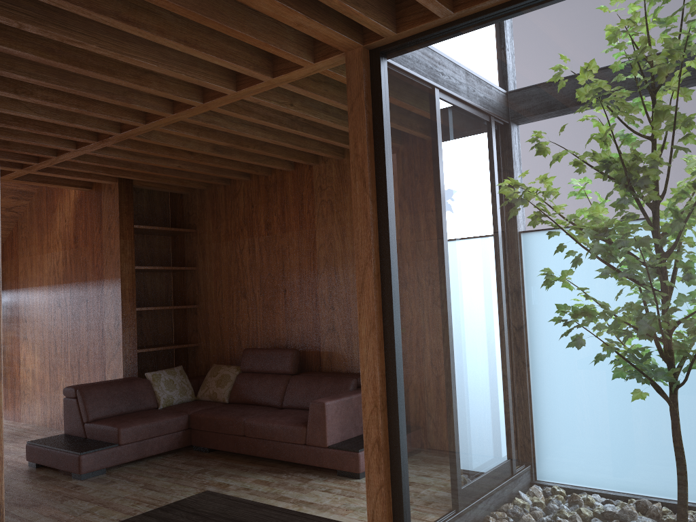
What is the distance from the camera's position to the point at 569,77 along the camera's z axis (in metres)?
2.27

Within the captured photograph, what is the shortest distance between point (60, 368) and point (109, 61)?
13.1ft

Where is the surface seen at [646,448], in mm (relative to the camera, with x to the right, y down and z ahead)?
(1000, 640, 2091)

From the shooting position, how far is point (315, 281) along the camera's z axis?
509 centimetres

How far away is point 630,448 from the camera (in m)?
2.12

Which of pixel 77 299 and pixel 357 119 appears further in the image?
pixel 77 299

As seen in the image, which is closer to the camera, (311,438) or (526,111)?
(526,111)

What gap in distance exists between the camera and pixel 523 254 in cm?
237

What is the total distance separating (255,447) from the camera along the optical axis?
4.36 meters

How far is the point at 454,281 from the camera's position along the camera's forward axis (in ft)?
8.36

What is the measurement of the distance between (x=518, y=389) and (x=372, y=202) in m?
1.02

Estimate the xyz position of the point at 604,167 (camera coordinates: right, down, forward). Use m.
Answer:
(0.90, -0.35, 2.19)

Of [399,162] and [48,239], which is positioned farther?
[48,239]

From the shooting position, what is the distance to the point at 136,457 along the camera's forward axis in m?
4.43

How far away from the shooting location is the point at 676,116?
2.05 meters

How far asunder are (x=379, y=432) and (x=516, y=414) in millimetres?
621

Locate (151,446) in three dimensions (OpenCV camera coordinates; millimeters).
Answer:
(-1553, 1366, 4530)

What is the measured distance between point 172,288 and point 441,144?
173 inches

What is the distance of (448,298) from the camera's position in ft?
8.41

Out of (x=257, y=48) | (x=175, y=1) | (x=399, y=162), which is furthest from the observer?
(x=257, y=48)

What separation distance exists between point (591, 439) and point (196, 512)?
5.03 ft

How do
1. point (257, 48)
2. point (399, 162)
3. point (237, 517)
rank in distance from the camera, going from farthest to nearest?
1. point (257, 48)
2. point (399, 162)
3. point (237, 517)

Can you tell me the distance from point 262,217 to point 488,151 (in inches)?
131
